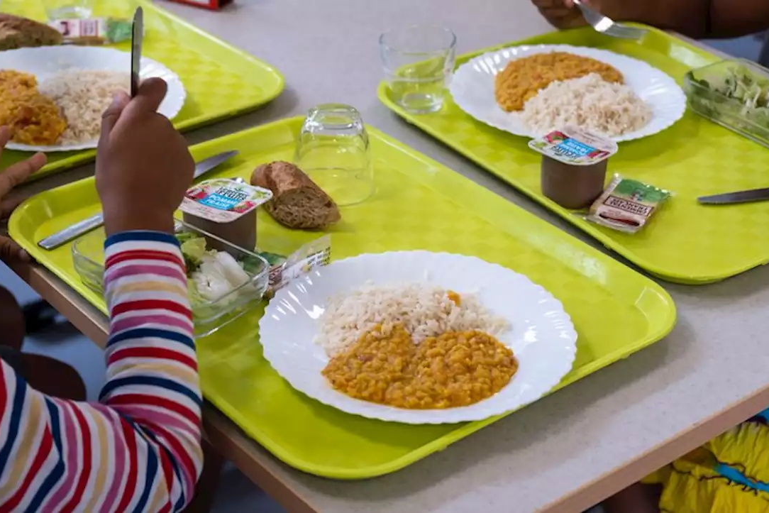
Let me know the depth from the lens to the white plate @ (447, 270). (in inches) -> approx. 44.7 inches
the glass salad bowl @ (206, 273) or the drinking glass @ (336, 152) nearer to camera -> the glass salad bowl
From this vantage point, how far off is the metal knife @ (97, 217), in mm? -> approx. 1175 millimetres
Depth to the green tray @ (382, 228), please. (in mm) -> approx. 1208 millimetres
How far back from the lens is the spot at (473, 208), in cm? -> approx. 123.6 centimetres
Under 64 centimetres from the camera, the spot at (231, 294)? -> no
